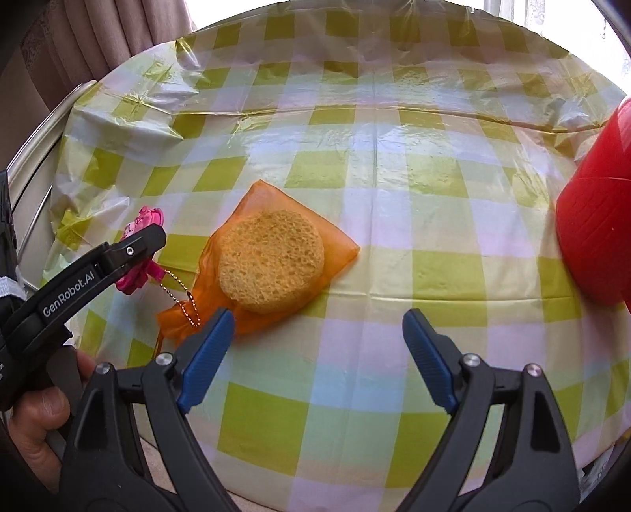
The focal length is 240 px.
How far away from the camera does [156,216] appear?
6.26 inches

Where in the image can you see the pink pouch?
(143,224)

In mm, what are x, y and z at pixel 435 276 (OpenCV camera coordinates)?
(79, 21, 151)

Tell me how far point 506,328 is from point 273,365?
0.520 ft

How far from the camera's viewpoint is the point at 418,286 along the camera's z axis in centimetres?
15.0

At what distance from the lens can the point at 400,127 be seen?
24.3 centimetres

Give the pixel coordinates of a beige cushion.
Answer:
(243, 503)

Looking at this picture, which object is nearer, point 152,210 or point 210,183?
point 152,210

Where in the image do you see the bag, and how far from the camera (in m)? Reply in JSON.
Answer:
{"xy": [304, 220], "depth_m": 0.170}

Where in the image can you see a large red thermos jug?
(596, 232)

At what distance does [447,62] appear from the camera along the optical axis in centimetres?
27.2

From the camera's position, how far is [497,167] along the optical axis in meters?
0.193

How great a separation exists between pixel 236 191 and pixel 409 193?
0.161 meters

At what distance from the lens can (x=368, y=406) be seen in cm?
11.7

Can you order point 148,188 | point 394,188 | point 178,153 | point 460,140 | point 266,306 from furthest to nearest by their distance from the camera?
1. point 178,153
2. point 148,188
3. point 460,140
4. point 394,188
5. point 266,306

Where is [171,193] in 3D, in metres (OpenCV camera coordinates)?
(-0.177, -0.062, 0.249)

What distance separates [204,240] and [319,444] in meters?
0.185

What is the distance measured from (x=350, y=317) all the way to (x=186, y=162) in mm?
283

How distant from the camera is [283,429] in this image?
0.378 ft

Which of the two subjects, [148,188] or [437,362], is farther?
[148,188]

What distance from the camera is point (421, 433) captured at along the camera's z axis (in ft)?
0.331

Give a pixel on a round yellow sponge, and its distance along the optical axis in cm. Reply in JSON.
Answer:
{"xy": [271, 261], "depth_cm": 15.6}
